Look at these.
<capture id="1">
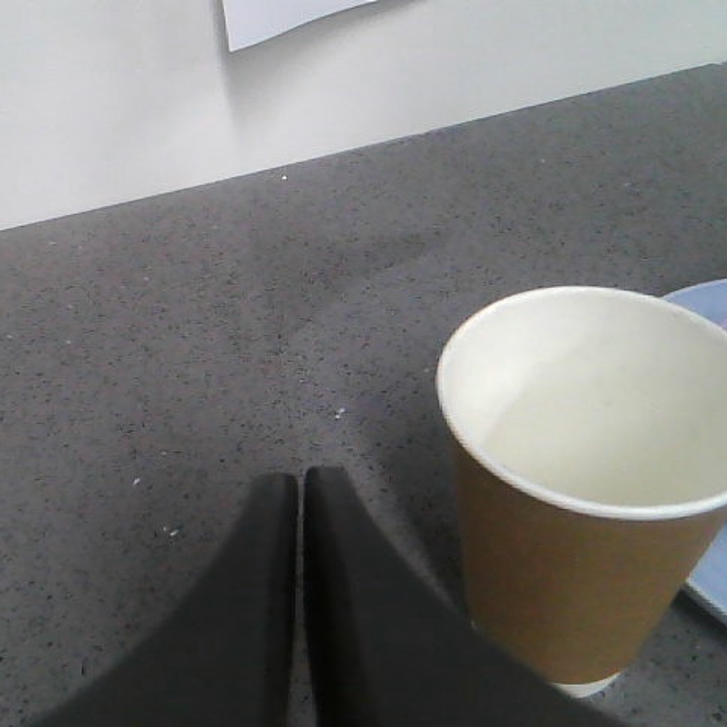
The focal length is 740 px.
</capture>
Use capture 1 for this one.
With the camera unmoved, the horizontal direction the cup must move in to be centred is left.
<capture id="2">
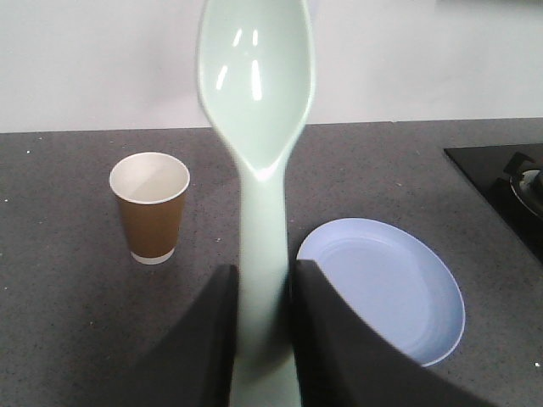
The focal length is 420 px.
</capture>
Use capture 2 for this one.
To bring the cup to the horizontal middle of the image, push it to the right.
